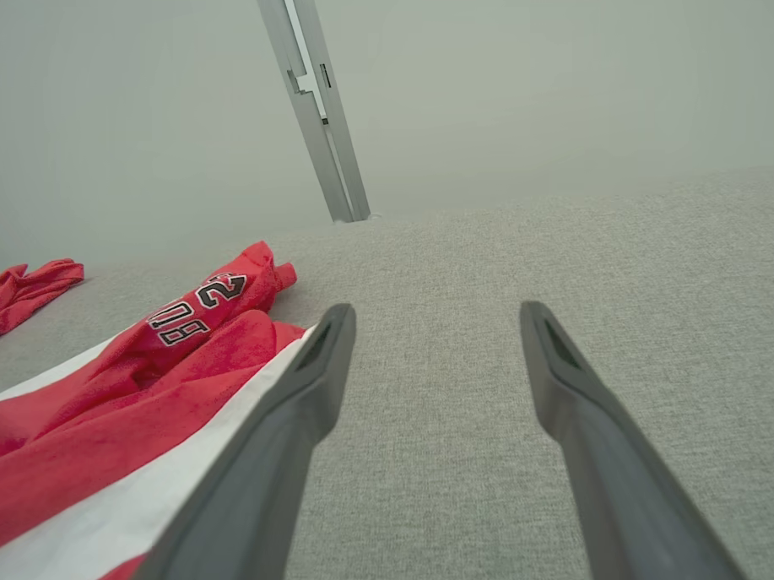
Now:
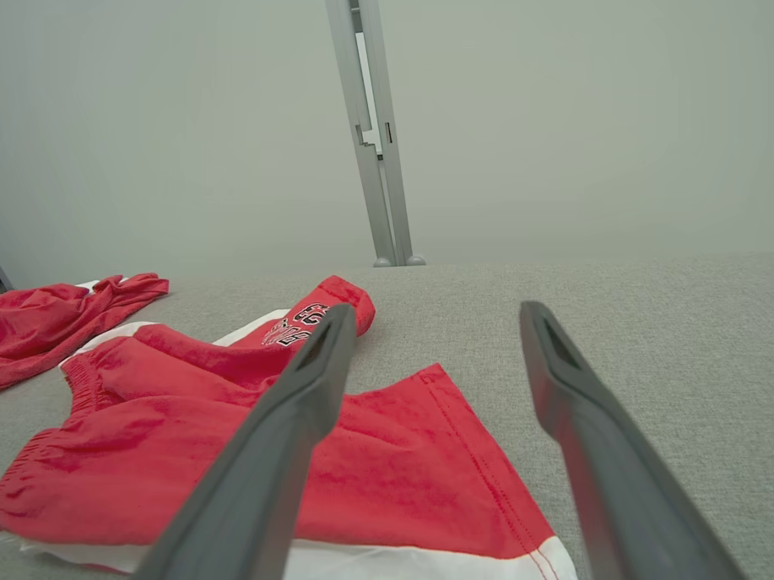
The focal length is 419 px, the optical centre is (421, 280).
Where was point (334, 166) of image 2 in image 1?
[271, 121]
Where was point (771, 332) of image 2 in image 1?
[763, 248]
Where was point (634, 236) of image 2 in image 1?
[603, 170]
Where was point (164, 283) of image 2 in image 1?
[78, 268]
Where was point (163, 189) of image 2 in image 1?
[85, 167]
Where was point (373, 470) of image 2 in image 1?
hidden
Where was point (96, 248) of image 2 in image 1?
[25, 241]
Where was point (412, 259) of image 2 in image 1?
[371, 218]
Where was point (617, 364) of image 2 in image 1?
[591, 302]
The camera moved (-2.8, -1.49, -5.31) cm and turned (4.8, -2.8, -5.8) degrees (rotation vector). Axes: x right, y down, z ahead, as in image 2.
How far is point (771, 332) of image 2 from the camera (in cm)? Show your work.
In image 1: (763, 248)
Lens distortion: too large to triangulate
Depth by eye ~ 32.0 cm
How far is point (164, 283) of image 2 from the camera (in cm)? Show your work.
In image 1: (78, 268)
Lens distortion: too large to triangulate
Depth by eye ~ 51.0 cm
